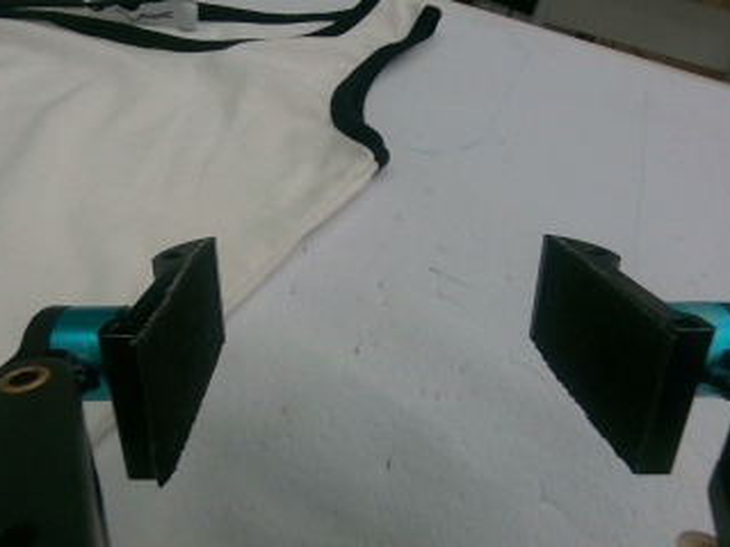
**Question:** Quick one: depth of the surface at (190, 37)? [cm] No need to be exact. Say it as you would aloud.
**Answer:** twenty-six centimetres

**Question:** What is the Euclidean distance between the surface at (487, 327) and the surface at (176, 229)? [cm] No need to be exact. Say it as you would aloud.
**Answer:** ten centimetres

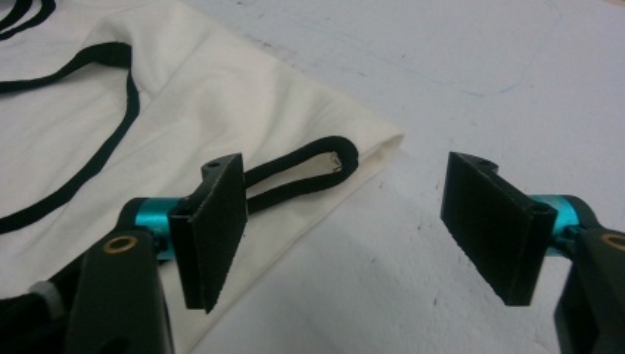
**Question:** Quick one: depth of the surface at (235, 84)? [cm] No need to be exact. Say it as you would aloud.
**Answer:** nineteen centimetres

**Question:** What is the Euclidean distance between the surface at (501, 89) and the surface at (186, 217)? [cm] No need to be exact. Say it as you would aloud.
**Answer:** twenty-two centimetres

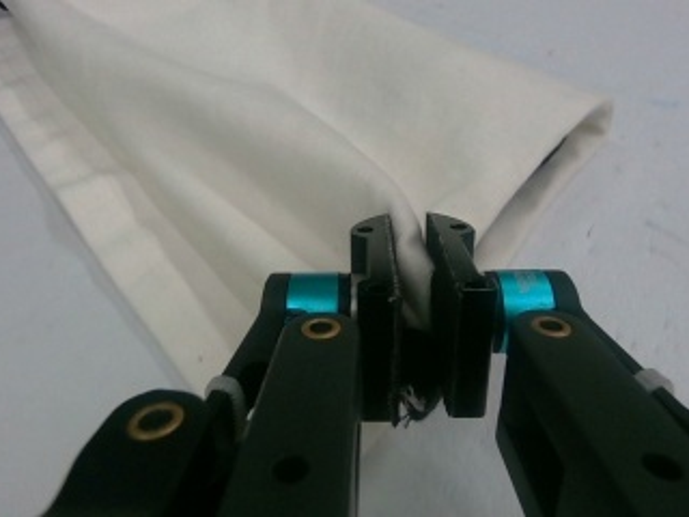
**Question:** Quick one: depth of the surface at (677, 59)? [cm] No need to be exact. Say it as you would aloud.
**Answer:** twenty-one centimetres

**Question:** What is the Euclidean distance between the surface at (681, 291) and the surface at (677, 59)? [cm] No need to be exact. Say it as you would aloud.
**Answer:** thirteen centimetres

